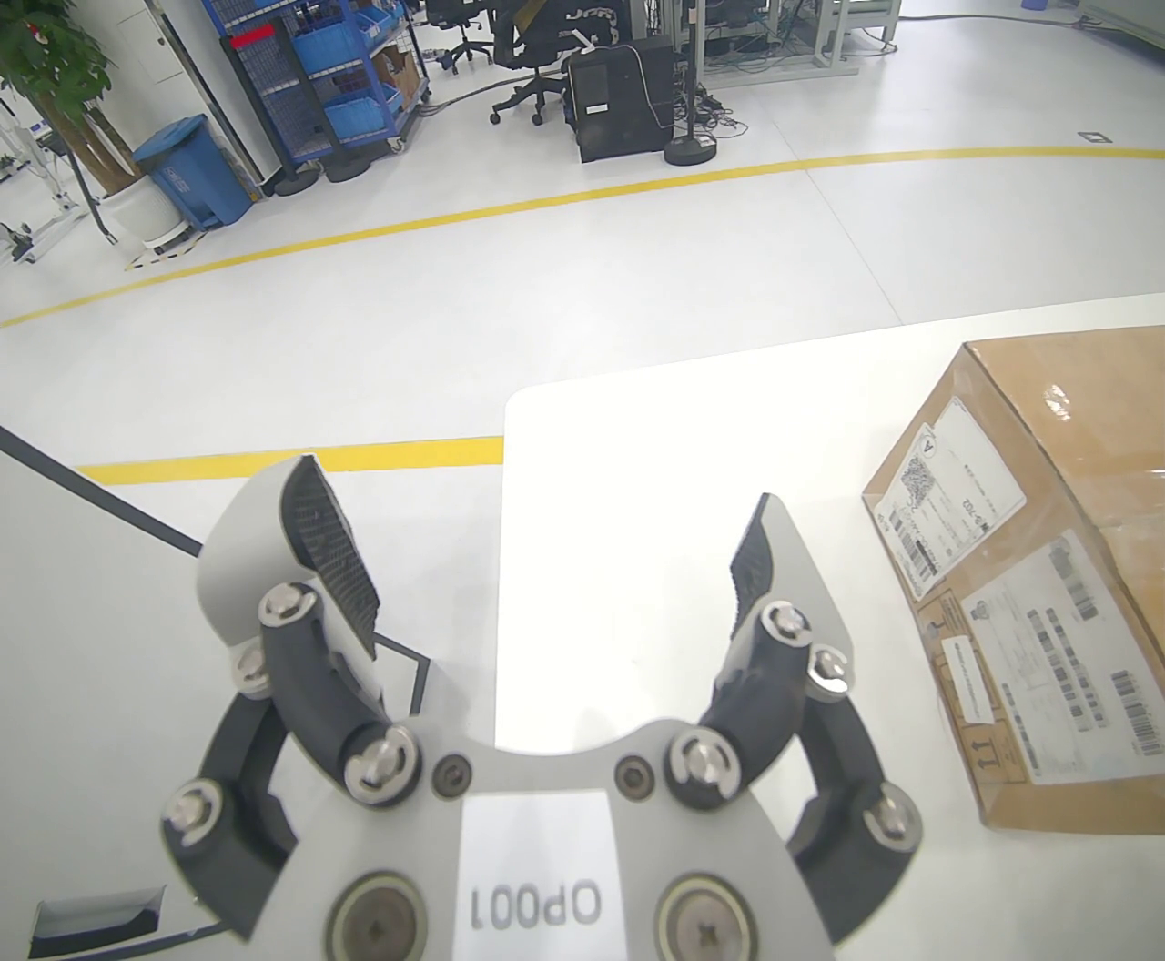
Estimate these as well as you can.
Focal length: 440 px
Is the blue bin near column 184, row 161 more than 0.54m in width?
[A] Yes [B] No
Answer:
B
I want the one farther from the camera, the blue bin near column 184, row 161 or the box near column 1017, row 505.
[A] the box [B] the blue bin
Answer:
B
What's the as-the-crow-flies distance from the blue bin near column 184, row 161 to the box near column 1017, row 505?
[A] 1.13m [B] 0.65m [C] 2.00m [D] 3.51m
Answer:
D
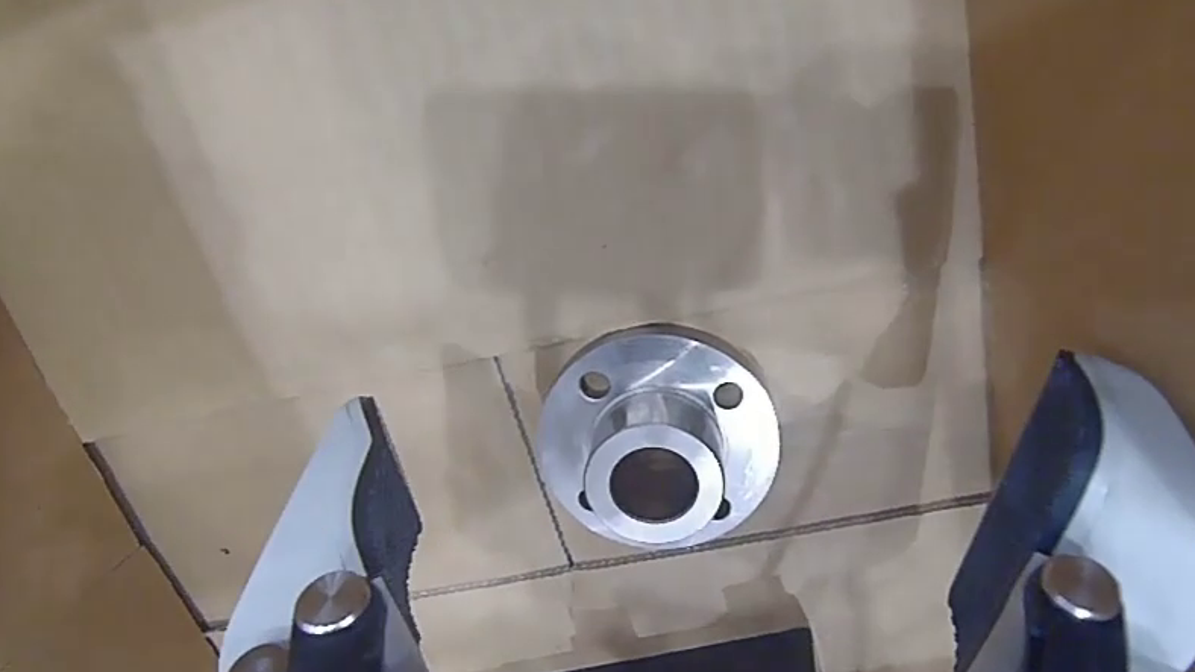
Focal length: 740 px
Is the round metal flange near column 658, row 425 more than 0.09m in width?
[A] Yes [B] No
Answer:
B
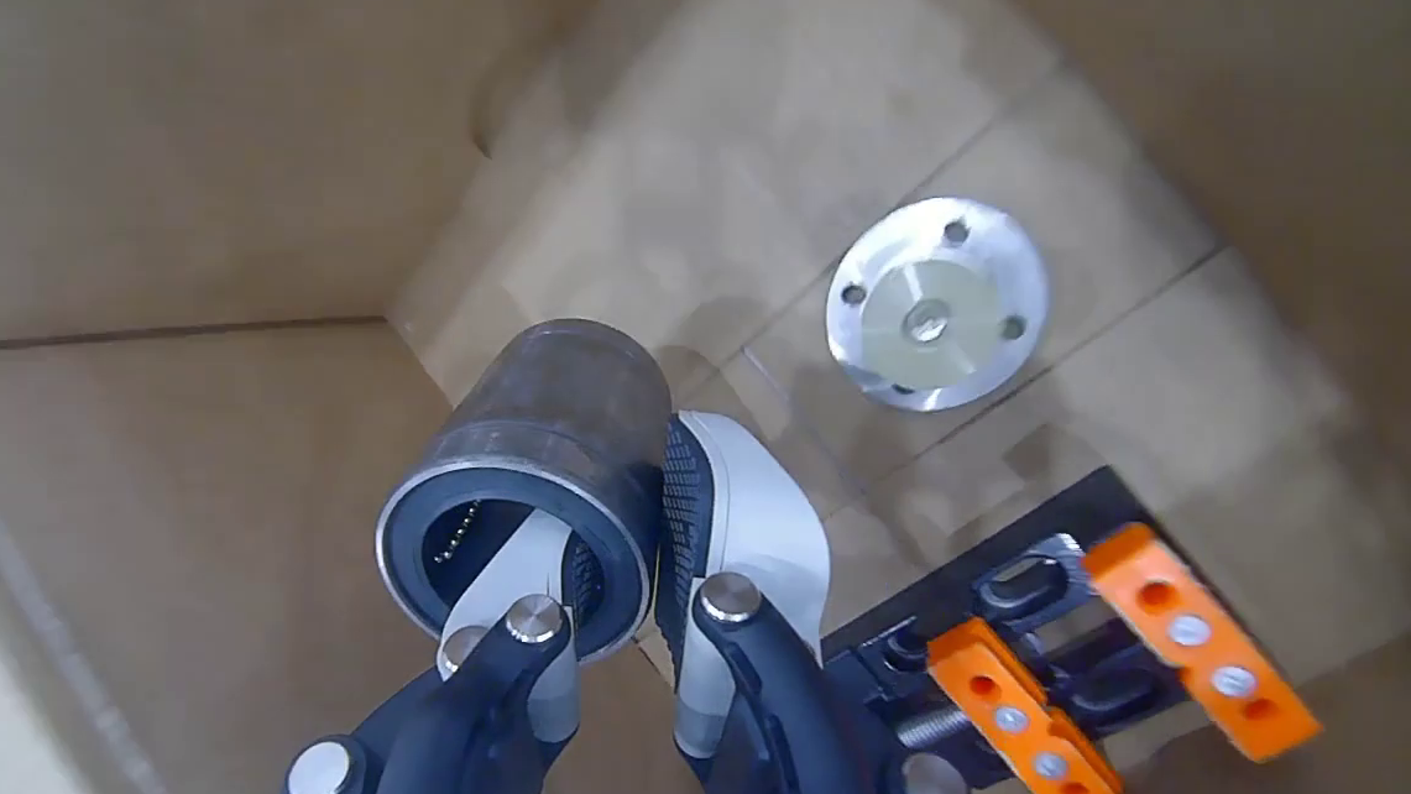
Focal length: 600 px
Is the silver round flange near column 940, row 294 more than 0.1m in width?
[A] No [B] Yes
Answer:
A
